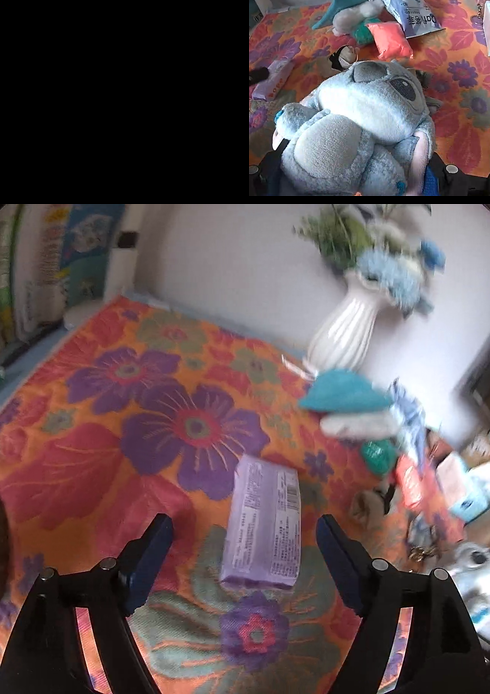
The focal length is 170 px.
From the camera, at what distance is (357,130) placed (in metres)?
0.089

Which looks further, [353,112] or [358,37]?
[358,37]

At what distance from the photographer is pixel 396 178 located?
7.8 centimetres

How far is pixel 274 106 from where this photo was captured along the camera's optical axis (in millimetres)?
215

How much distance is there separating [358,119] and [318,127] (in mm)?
22

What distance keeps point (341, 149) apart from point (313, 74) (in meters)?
0.183

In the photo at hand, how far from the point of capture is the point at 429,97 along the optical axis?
0.166 meters

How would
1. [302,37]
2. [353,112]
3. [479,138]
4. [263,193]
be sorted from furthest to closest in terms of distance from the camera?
[302,37] → [479,138] → [353,112] → [263,193]

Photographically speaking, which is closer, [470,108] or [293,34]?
[470,108]

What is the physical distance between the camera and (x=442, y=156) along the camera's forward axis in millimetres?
138

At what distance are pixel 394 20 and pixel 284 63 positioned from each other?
18.8 cm

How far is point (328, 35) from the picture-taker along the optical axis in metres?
0.298

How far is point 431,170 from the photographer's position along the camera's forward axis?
8.2cm

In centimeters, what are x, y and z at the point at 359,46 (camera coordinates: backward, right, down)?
(-25.4, -1.5, -7.9)

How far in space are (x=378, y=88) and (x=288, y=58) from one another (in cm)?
25.4

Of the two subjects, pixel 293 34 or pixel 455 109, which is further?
pixel 293 34

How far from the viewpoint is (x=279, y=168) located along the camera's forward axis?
75 millimetres

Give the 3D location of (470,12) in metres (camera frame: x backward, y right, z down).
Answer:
(-0.261, 0.205, -0.162)

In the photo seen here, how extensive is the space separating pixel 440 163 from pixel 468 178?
21 mm

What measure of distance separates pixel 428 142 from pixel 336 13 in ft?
0.749

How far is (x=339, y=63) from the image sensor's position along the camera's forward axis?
0.208m

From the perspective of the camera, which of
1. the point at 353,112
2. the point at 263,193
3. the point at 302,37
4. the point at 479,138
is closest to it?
the point at 263,193

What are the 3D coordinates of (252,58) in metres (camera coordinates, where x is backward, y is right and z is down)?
(-0.326, -0.277, -0.093)
